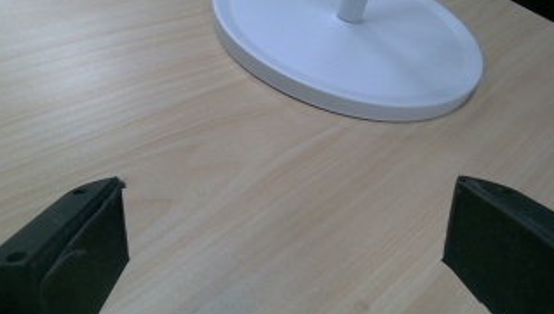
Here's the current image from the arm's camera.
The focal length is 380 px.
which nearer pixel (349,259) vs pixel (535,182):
pixel (349,259)
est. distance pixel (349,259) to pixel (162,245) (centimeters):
8.2
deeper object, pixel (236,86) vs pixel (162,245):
pixel (236,86)
